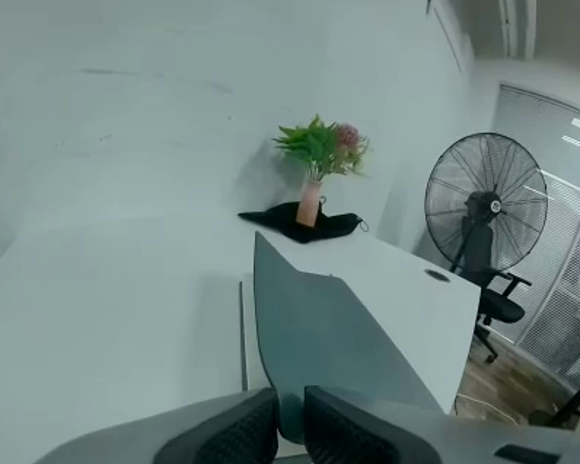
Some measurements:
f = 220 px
In this picture, how far from the camera is the spot at [223, 266]?
(A) 12.2 inches
(B) 8.7 inches
-> A
What's the camera depth reading for the spot at [375, 196]?
(A) 90.4 inches
(B) 43.7 inches
(C) 21.1 inches
-> B
How far back from the lens is the spot at [389, 307]?
(A) 5.6 inches
(B) 11.3 inches
-> B
how far the spot at [370, 285] from the spot at [388, 137]
(A) 66.9 inches
(B) 123.4 inches
(C) 36.2 inches
-> C
Which has more distance from the camera: the spot at [230, 314] or the spot at [388, 137]?
(A) the spot at [230, 314]
(B) the spot at [388, 137]
-> B
Judging from the image, how far is the spot at [230, 314] from the spot at [389, 307]?
(A) 8.7 inches
(B) 15.7 inches
-> A
